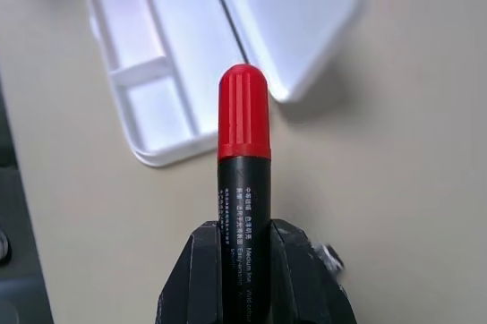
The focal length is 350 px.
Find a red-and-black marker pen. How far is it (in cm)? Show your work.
Location: (243, 106)
Endpoints: (218, 221), (269, 220)
Apparent size = √((269 - 218)² + (221 - 220)²) = 51 px
True size ≈ 1.7 cm
Depth = focal length · true size / apparent size = 350 · 1.7 / 51 = 11.7 cm
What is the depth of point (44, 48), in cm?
23.9
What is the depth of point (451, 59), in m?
0.217
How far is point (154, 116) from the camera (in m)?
0.218
